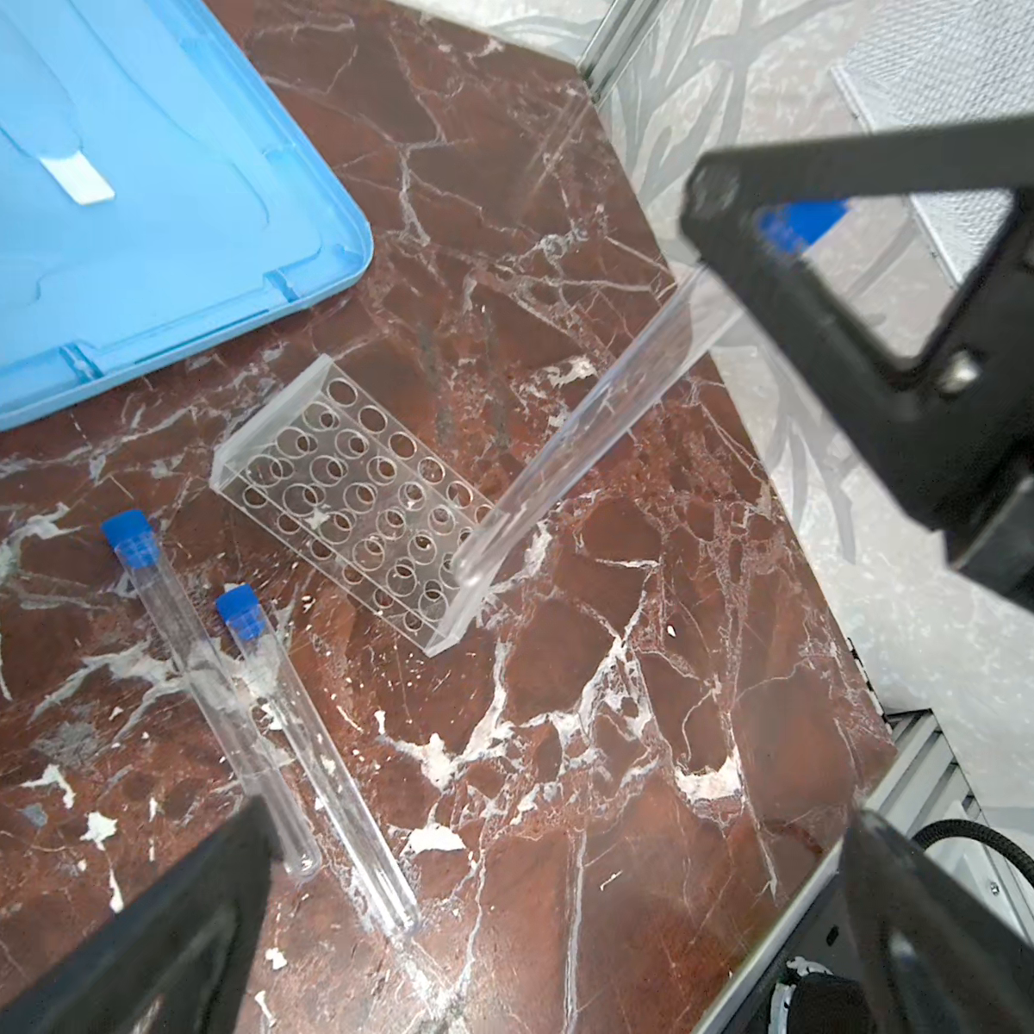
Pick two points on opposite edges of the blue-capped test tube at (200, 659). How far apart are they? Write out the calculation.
True size ≈ 16.3 cm
Opposite edges: (122, 513), (315, 872)
Apparent size = √((315 - 122)² + (872 - 513)²) = 408 px
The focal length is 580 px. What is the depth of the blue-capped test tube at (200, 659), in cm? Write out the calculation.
Distance = focal length · true size / apparent size = 580 · 16.3 / 408 = 23.2 cm
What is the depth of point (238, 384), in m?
0.300
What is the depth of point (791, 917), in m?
0.375
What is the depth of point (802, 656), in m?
0.479
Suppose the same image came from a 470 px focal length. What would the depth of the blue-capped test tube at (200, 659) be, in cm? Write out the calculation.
Distance = focal length · true size / apparent size = 470 · 16.3 / 408 = 18.8 cm
